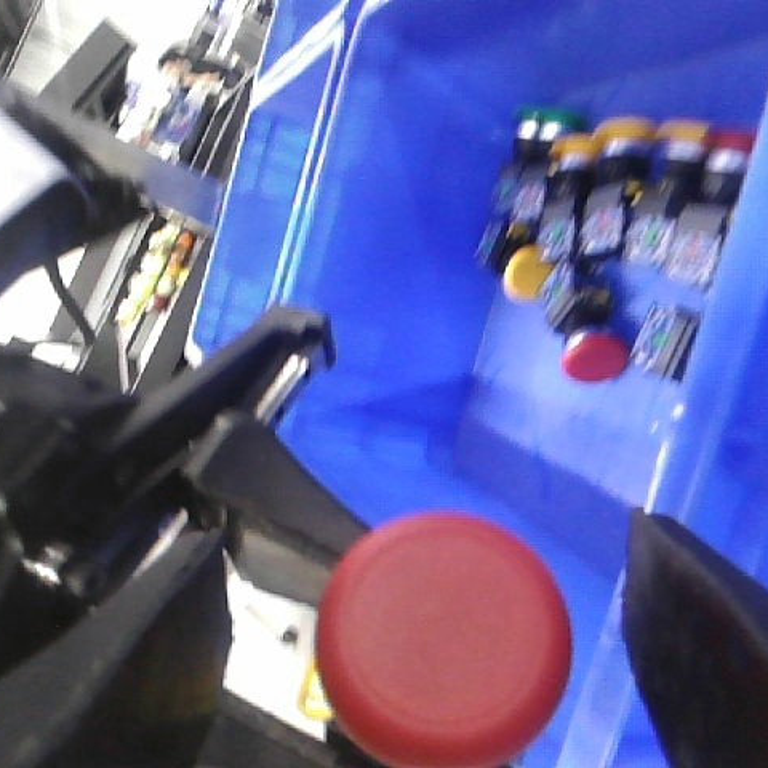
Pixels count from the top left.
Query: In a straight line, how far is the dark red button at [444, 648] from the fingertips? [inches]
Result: Looks like 0.6 inches.
